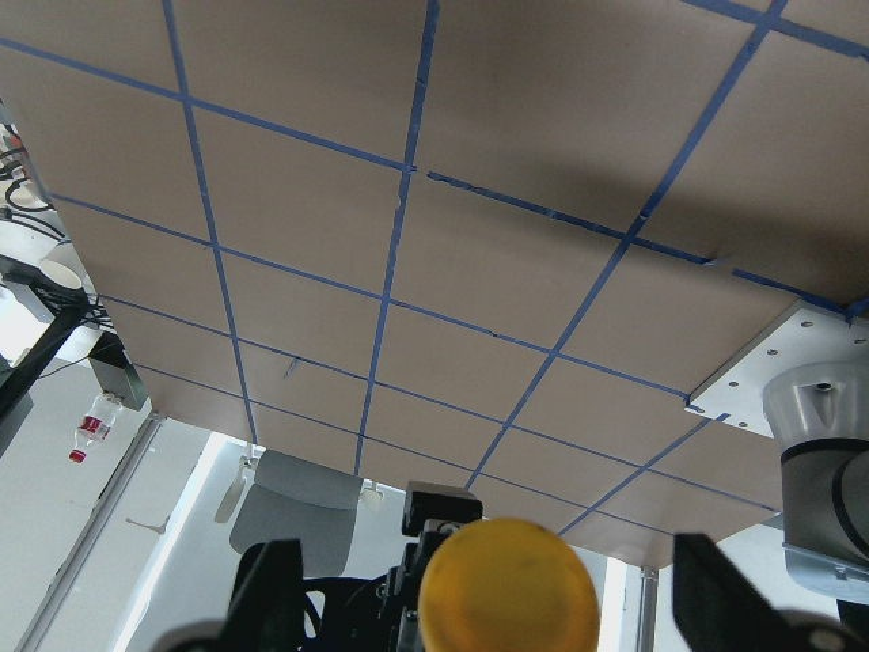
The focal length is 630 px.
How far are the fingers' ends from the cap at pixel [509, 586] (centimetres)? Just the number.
1.0
